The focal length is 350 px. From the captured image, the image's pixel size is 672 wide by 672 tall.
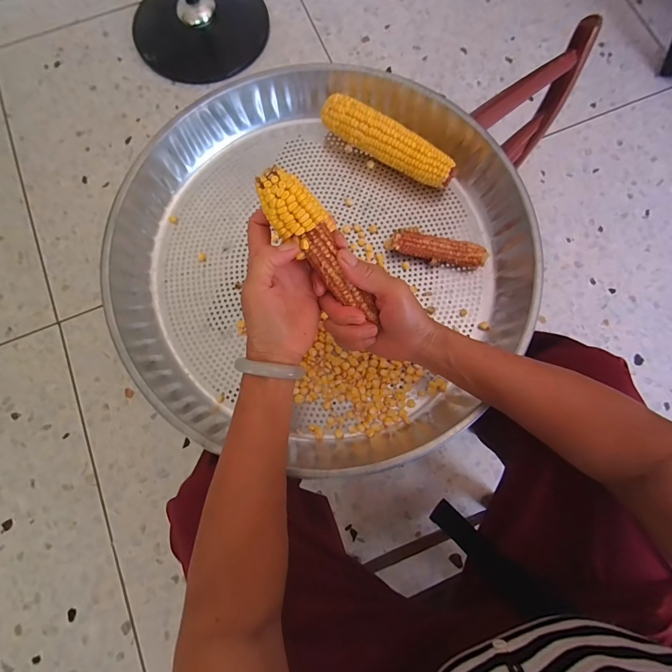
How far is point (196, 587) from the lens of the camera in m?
0.258

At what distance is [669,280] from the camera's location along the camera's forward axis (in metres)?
0.859

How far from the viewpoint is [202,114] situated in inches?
17.65

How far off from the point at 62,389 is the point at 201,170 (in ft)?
2.173

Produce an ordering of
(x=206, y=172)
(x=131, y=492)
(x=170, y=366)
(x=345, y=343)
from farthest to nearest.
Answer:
(x=131, y=492) → (x=206, y=172) → (x=170, y=366) → (x=345, y=343)

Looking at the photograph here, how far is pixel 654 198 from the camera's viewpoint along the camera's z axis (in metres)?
0.918

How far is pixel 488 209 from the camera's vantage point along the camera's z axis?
0.463m

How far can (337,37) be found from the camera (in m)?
1.019

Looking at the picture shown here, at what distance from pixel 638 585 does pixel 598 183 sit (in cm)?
96.3

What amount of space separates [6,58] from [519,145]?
139.9cm

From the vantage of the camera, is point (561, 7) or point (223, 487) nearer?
point (223, 487)

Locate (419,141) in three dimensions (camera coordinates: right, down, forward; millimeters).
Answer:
(106, -248, 444)

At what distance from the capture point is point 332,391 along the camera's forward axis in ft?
1.399

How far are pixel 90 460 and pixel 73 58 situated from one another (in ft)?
3.662

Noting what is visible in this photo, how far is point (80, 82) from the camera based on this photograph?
3.219ft

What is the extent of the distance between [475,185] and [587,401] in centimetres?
30.9

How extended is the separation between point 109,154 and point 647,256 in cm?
143.7

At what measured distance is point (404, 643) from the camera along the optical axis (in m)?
0.381

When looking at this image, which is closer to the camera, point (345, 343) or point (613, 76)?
point (345, 343)

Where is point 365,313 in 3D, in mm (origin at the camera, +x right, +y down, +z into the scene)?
(27, -21, 321)

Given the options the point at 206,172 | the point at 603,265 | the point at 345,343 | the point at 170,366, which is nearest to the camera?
the point at 345,343

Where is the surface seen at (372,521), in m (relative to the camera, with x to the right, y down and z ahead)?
(0.080, 0.404, 0.759)

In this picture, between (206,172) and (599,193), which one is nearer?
(206,172)
